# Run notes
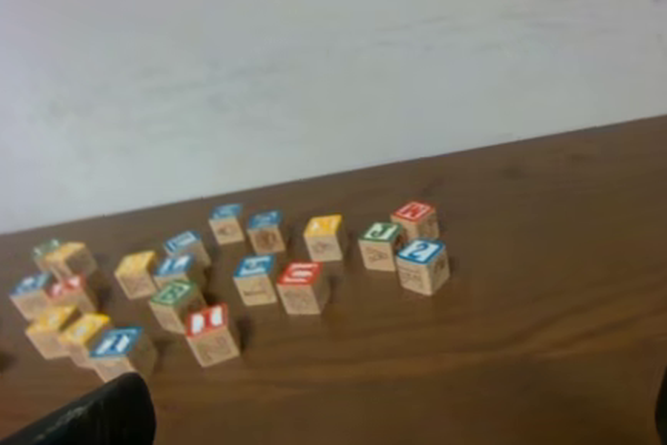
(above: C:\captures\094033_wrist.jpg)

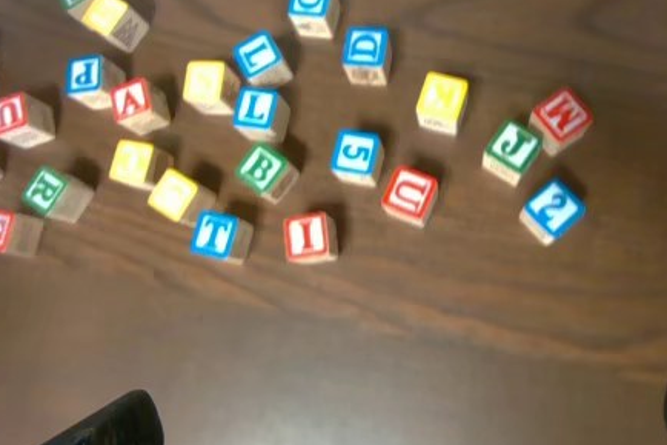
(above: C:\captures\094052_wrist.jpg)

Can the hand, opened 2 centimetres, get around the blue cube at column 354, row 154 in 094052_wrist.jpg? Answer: No
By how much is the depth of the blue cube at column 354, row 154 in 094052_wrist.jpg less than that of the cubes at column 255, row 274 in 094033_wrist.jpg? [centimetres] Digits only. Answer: 5.3
